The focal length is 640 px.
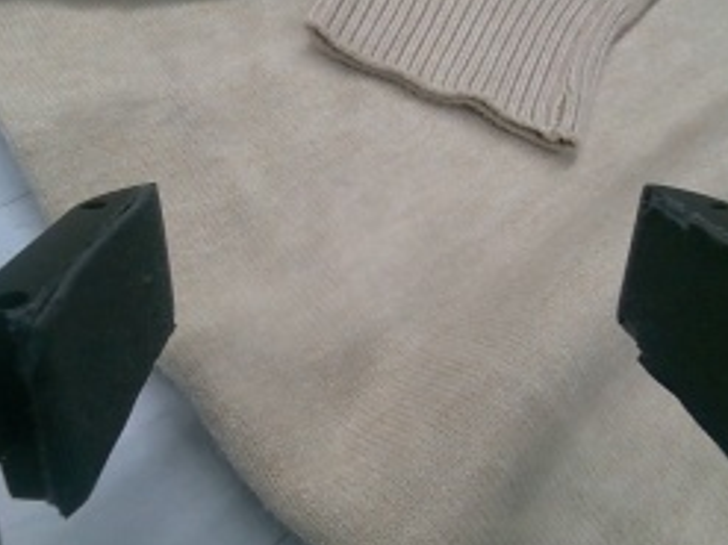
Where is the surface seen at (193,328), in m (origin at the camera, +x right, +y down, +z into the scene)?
(-0.034, 0.011, 0.125)

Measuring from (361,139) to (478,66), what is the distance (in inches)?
1.69

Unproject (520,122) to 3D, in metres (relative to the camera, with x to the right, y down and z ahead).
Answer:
(0.041, -0.039, 0.169)

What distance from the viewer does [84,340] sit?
0.078 metres

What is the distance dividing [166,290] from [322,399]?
0.123 ft

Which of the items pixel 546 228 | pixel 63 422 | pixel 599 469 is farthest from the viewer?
pixel 546 228

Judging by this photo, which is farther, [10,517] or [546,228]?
[546,228]

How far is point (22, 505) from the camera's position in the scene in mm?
109

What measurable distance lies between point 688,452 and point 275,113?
12.1 centimetres

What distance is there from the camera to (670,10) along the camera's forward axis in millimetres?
205

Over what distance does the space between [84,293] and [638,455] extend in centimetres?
11.2

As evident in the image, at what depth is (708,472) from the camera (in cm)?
13.3

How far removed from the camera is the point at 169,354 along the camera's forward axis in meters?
0.121

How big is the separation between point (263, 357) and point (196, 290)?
2.1cm

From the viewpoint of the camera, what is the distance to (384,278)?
0.464 feet

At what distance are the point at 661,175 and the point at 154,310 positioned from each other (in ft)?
0.444

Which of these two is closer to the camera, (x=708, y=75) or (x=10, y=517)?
(x=10, y=517)

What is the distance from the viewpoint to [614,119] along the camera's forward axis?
179 millimetres

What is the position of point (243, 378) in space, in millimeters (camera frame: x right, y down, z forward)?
(-23, 20, 121)

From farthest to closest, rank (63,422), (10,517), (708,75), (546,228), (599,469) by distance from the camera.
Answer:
(708,75)
(546,228)
(599,469)
(10,517)
(63,422)

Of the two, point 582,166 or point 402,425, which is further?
point 582,166

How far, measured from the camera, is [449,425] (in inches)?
4.92

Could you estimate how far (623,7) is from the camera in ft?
0.653
